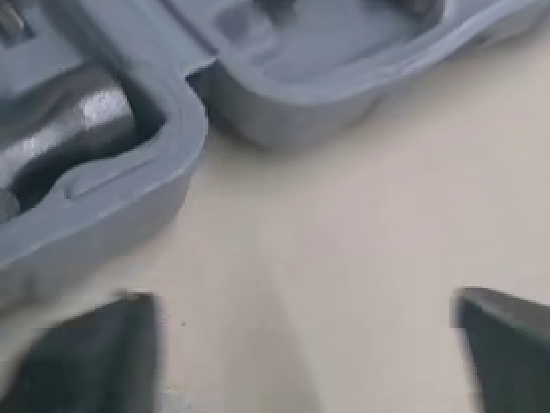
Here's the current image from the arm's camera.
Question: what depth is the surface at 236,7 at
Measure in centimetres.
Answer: The depth is 16.0 centimetres.

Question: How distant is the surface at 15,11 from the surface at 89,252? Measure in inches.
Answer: About 2.4 inches, straight-line.

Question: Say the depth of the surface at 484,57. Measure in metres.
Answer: 0.191 metres.

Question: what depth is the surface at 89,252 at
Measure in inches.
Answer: Looks like 5.2 inches.

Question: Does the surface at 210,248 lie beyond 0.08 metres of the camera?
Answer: Yes.

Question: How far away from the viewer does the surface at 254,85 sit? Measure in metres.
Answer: Around 0.147 metres.

